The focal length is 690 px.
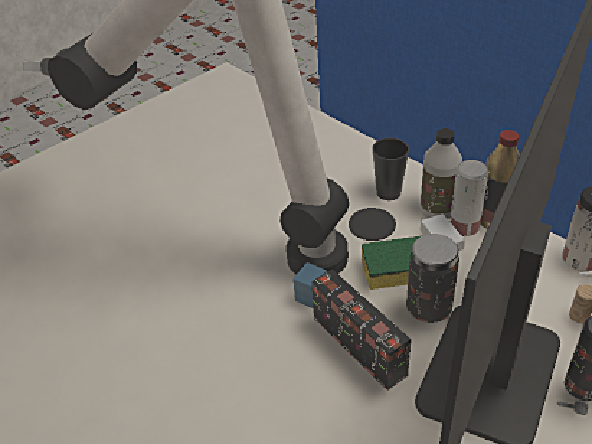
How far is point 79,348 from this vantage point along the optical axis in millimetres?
1076

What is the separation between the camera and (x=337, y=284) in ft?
3.345

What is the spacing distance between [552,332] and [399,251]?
27.4 cm

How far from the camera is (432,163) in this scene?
3.837ft

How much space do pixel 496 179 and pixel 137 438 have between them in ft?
2.259

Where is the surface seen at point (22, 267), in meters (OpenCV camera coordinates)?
(-0.463, 0.078, 1.216)

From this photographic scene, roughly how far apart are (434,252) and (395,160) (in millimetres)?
270

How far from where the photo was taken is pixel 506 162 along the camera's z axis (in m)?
1.121

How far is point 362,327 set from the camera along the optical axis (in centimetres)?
95.6

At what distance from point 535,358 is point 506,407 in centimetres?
10.1

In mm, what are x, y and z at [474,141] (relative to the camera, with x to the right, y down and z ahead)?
(435, -195, 1665)

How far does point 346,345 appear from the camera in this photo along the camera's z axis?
40.43 inches

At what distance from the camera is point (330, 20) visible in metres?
1.834

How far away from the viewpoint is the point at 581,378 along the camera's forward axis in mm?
912
